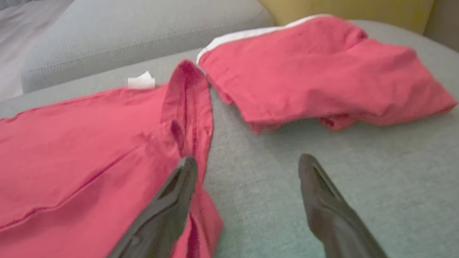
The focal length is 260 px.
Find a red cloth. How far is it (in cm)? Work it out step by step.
Location: (309, 70)
Edges: (211, 84), (422, 63)
Size in the image = √((422 − 211)² + (84 − 63)²) = 212 px
Physical size ≈ 17.2 cm
Distance = focal length × physical size ÷ size in the image = 260 × 17.2 ÷ 212 = 21.1 cm
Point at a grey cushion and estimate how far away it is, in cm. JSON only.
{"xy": [165, 1], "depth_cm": 58.2}
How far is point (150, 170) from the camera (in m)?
0.146
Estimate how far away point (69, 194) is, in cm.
15.4
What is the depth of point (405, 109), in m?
0.175
